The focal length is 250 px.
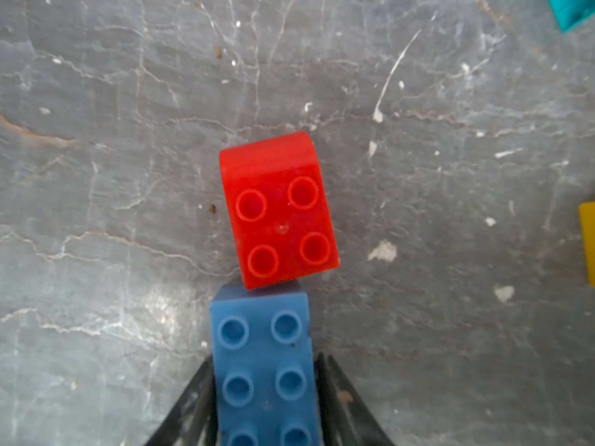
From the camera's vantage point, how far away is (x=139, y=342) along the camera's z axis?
0.298ft

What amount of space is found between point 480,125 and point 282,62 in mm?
82

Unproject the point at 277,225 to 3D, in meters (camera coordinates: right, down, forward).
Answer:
(-0.007, 0.001, 0.077)

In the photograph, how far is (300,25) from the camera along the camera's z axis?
0.098 meters

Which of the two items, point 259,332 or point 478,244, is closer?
point 259,332

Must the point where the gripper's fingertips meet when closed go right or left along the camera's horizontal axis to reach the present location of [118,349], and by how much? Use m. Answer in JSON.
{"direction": "left", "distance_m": 0.061}

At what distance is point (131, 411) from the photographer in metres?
0.091

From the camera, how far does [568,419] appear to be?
0.111 m

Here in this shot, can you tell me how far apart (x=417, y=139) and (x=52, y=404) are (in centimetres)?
17.1

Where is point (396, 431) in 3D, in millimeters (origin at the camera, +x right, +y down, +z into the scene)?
(38, 77, 103)

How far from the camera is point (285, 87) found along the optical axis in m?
0.097

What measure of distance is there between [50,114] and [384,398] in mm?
166

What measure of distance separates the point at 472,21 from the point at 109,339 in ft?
0.602

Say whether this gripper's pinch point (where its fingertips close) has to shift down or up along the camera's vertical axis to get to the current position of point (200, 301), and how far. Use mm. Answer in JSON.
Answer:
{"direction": "up", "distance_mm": 23}

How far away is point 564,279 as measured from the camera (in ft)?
0.364

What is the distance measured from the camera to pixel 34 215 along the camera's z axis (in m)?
0.086

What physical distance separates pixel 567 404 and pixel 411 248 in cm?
8.6

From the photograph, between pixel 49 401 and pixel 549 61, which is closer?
pixel 49 401

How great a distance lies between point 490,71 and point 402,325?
0.100 metres

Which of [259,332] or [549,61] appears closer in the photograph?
[259,332]

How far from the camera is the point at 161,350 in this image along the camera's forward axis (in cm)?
9.2

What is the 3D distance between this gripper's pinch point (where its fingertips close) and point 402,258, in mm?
63

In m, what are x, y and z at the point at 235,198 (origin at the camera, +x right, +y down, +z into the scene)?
(-0.020, -0.007, 0.075)

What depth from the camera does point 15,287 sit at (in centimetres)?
8.5

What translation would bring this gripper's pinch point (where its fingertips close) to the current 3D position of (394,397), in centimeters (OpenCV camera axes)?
(4.6, 1.3, 0.8)
